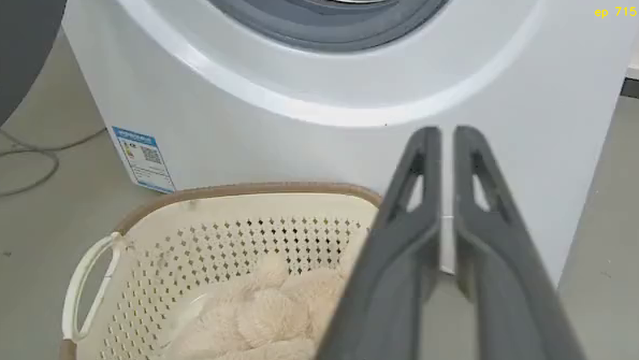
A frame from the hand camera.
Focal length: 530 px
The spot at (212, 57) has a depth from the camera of 60.0 centimeters.
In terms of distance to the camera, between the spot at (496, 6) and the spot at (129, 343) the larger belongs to the spot at (129, 343).
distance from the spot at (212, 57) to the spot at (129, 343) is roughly 30.4 centimeters
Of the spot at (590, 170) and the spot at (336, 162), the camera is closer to the spot at (590, 170).
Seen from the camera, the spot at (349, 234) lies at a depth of 64.8 centimeters.
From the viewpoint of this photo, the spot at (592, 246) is 68.4 centimeters away.
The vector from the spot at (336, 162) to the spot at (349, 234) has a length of 9.8 centimeters.
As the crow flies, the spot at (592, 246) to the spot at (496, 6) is 43.2 centimeters.
